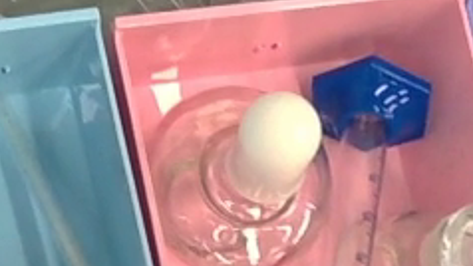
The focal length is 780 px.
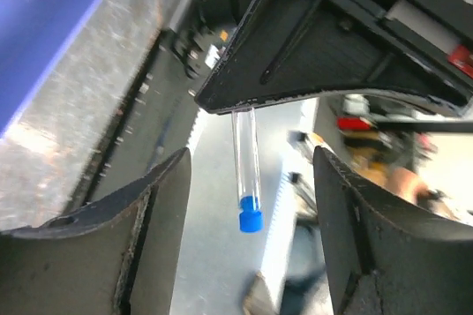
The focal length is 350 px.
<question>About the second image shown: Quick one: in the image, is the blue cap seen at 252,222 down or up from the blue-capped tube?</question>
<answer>down</answer>
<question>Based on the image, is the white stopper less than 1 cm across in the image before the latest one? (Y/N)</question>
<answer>N.</answer>
